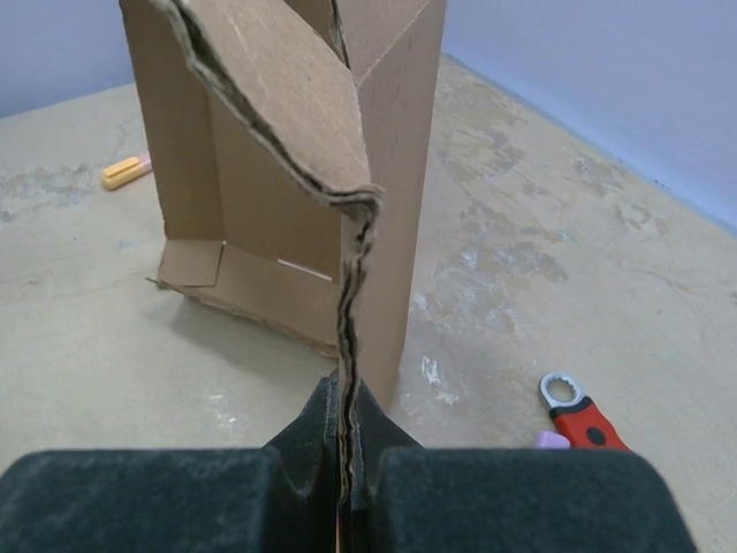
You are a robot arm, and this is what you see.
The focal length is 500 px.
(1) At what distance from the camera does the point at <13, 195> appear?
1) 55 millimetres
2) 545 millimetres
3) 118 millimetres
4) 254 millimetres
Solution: 2
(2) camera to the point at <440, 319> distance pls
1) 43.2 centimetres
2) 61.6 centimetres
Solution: 1
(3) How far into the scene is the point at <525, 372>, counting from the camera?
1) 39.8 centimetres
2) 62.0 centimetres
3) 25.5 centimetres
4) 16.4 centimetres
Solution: 1
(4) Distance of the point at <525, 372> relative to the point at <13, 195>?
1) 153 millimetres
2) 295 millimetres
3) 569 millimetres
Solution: 3
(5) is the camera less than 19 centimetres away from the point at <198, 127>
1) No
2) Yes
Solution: 1
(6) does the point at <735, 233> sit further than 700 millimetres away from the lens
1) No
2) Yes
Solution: 1
